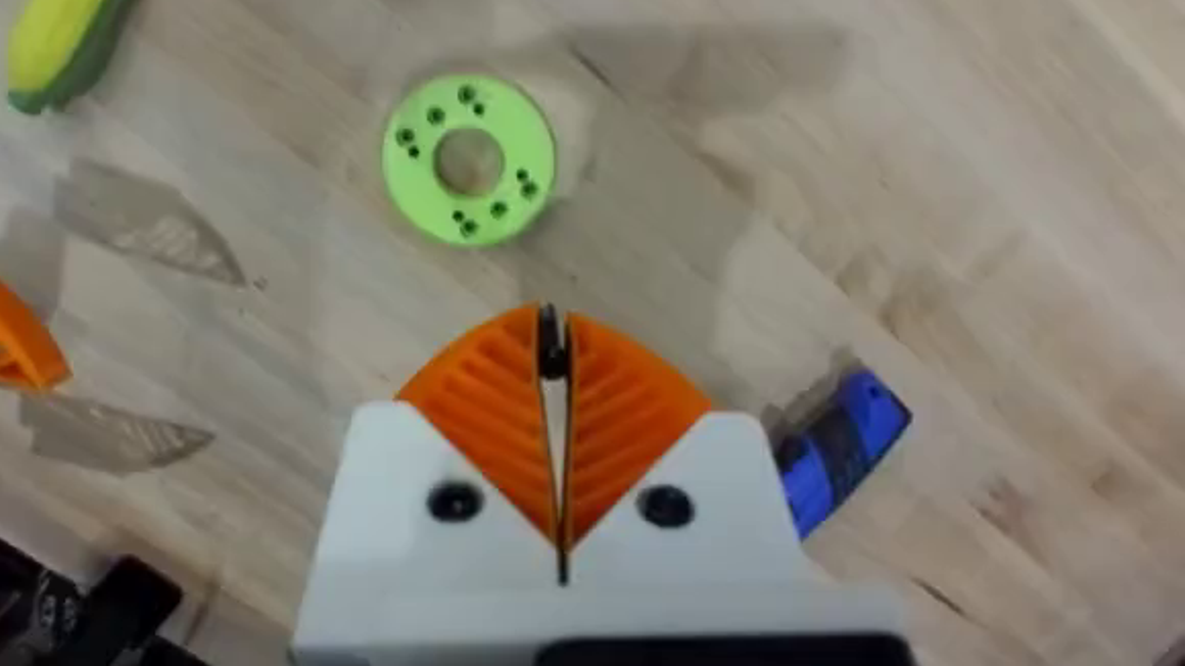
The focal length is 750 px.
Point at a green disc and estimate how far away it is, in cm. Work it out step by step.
Pixel: (460, 103)
Endpoints: (383, 161), (554, 161)
Apparent span = 554 - 383 = 171 px
True span ~ 8.8 cm
Distance = focal length * true span / apparent span = 750 * 8.8 / 171 = 38.6 cm
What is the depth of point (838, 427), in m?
0.421
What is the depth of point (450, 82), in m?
0.374
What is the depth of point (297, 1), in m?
0.379
